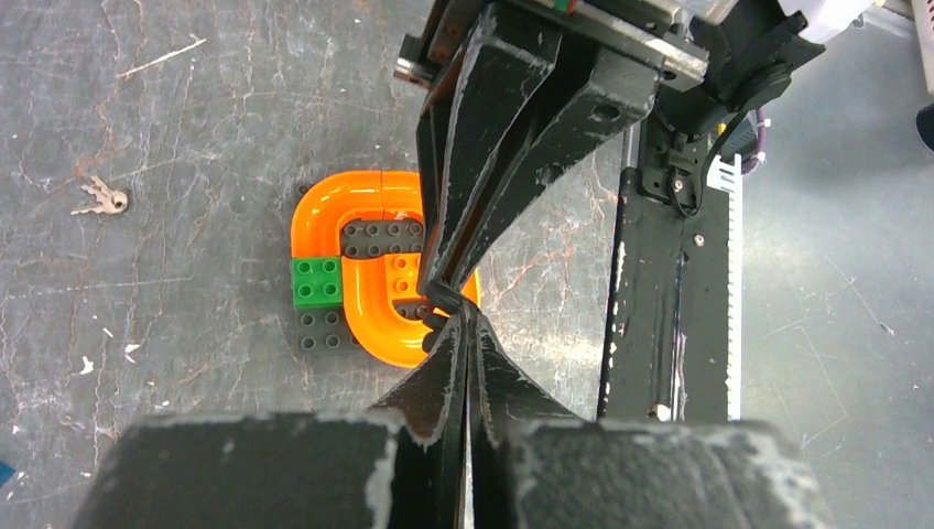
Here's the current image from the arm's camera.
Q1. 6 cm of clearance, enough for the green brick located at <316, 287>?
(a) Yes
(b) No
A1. (a)

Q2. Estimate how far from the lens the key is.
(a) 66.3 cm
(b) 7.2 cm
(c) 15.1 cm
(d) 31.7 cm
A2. (d)

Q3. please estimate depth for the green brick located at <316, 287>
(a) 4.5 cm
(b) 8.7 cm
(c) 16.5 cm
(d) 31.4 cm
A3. (d)

